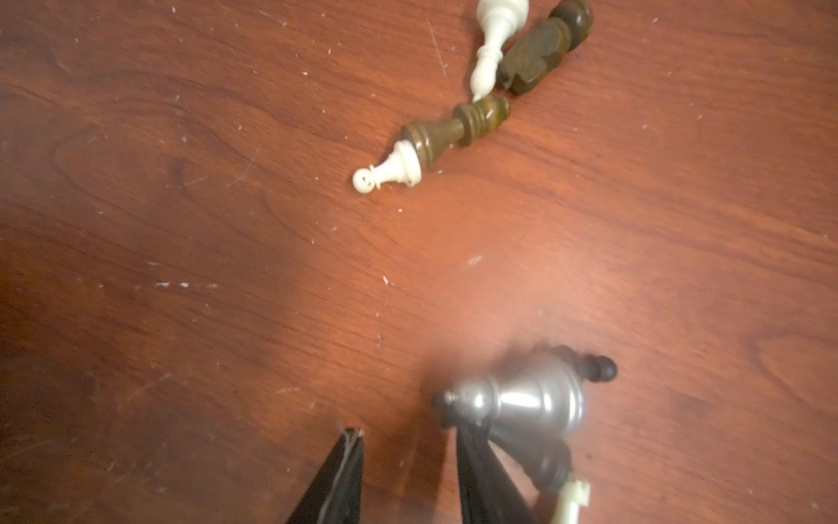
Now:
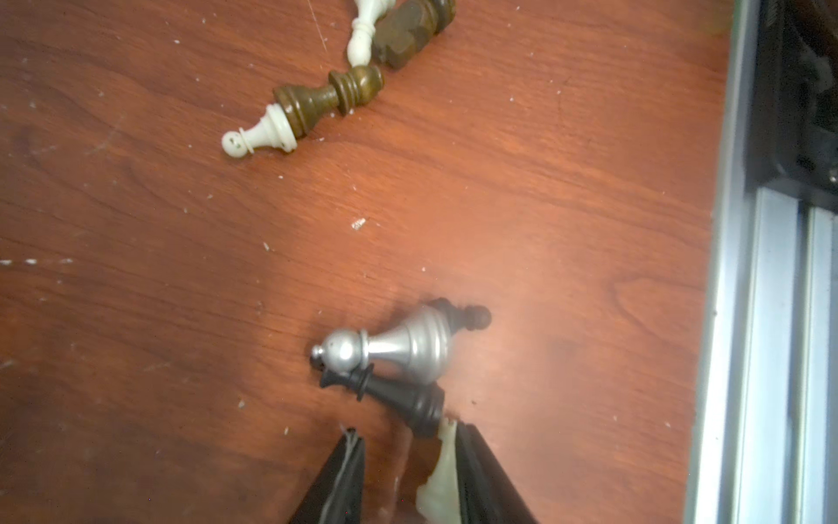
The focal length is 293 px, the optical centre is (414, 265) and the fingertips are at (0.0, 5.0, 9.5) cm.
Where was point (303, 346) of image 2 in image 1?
[418, 381]
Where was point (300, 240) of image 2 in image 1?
[417, 275]
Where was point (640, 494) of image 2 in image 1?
out of view
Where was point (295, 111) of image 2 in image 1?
[425, 147]
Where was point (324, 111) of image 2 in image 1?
[447, 144]
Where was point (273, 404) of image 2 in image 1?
[389, 435]
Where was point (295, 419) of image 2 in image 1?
[409, 453]
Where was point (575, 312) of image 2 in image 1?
[708, 369]
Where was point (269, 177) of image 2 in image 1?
[389, 211]
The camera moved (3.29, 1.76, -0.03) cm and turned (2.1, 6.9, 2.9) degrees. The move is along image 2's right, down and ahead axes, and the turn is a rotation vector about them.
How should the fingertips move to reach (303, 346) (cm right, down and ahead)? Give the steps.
In image 1: (418, 381)
Lens distortion: small
Without the rotation = (418, 381) rotated by (-2.1, -6.9, -2.9) degrees = (389, 395)
Shift in x = 389 - 303 = 86 px
Pixels from centre = 389 - 414 = -25 px
Depth = (focal length * move right - pixels from centre * move ahead) / shift = (293 * 3.29 - (-25) * (-0.03)) / 86 = (963.97 - 0.75) / 86 = 963.22 / 86 = 11.2 cm
Right of the camera ~ -4.2 cm
Down from the camera ~ 2.9 cm
From the fingertips = (right, down, depth) - fingertips = (-4.2, 2.9, 11.2) - (0.0, 5.0, 9.5) = (-4.2, -2.1, 1.7) cm
Would closing now pinch that exact spot? no
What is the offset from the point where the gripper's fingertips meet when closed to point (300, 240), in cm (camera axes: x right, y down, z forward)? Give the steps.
In image 1: (417, 275)
Lens distortion: small
Without the rotation = (417, 275) rotated by (-2.1, -6.9, -2.9) degrees = (382, 287)
Shift in x = 382 - 300 = 82 px
Pixels from centre = 382 - 414 = -32 px
Depth = (focal length * move right - pixels from centre * move ahead) / shift = (293 * 3.29 - (-32) * (-0.03)) / 82 = (963.97 - 0.96) / 82 = 963.01 / 82 = 11.7 cm
Right of the camera = (x - centre x) * depth / focal length = (300 - 414) * 11.7 / 293 = -4.6 cm
Down from the camera = (y - centre y) * depth / focal length = (240 - 265) * 11.7 / 293 = -1.0 cm
From the fingertips = (right, down, depth) - fingertips = (-4.6, -1.0, 11.7) - (0.0, 5.0, 9.5) = (-4.6, -6.0, 2.2) cm
Would closing now pinch that exact spot? no
